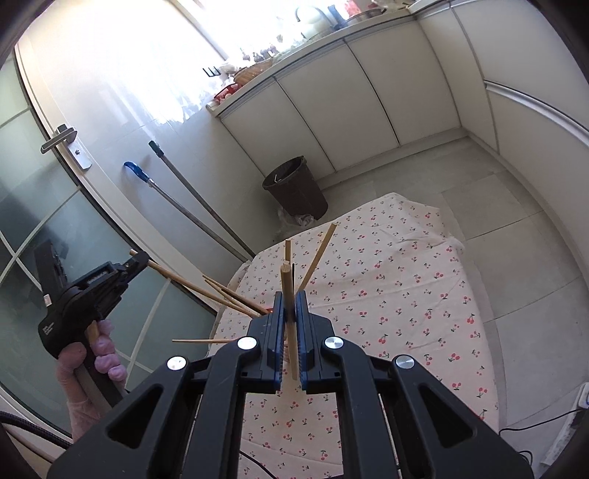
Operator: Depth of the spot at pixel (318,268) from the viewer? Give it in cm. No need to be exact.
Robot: 53 cm.
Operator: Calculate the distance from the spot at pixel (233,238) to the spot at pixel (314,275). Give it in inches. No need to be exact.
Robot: Roughly 22 in.
